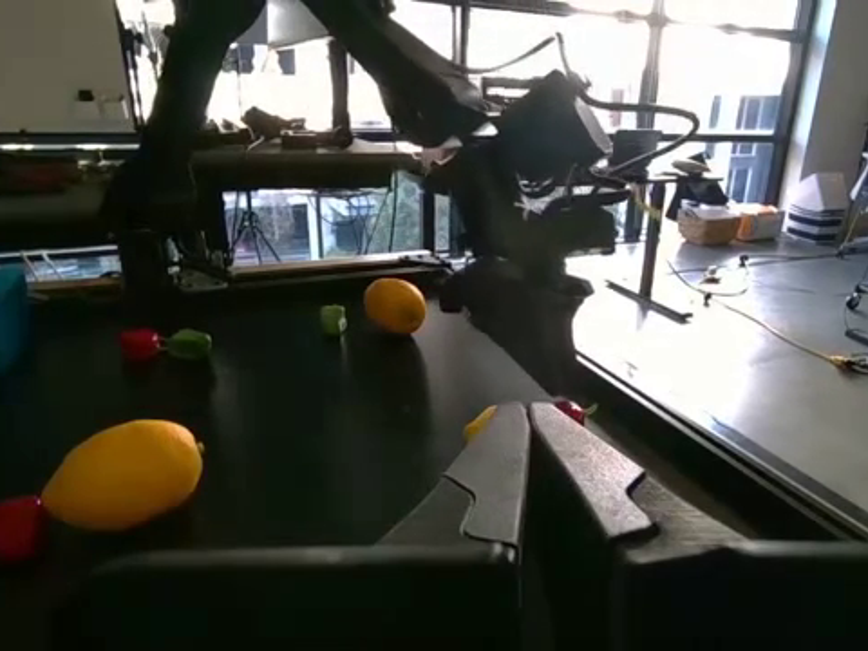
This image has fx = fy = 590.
Please indicate whether the yellow fruit at pixel (125, 478) is to the left or right of the robot's gripper in the image.
Left
To widen the gap from the yellow fruit at pixel (125, 478), which vertical direction should the gripper move in the picture?
Up
Hey, can you tell whether the gripper is left or right of the red pepper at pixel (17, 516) in this picture?
Right
